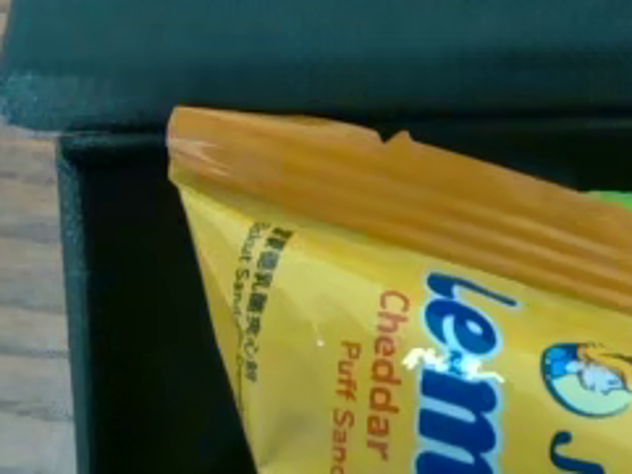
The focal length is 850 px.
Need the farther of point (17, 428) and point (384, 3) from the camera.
Point (17, 428)
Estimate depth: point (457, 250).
7.1 centimeters
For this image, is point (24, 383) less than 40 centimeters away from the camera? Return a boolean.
True
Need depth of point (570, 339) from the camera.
6.4 centimeters
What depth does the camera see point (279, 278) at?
7.0 centimeters
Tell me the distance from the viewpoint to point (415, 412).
6.7 centimeters
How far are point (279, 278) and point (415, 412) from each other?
1.5 centimeters
